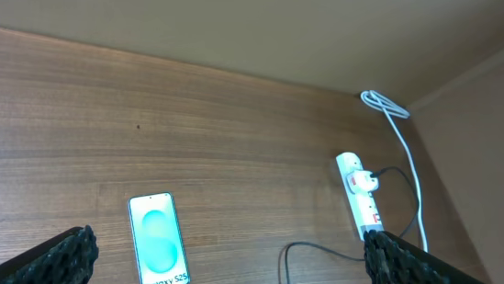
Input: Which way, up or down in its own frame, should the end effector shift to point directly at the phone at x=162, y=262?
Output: down
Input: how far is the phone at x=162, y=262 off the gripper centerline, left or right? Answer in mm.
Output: left by 107
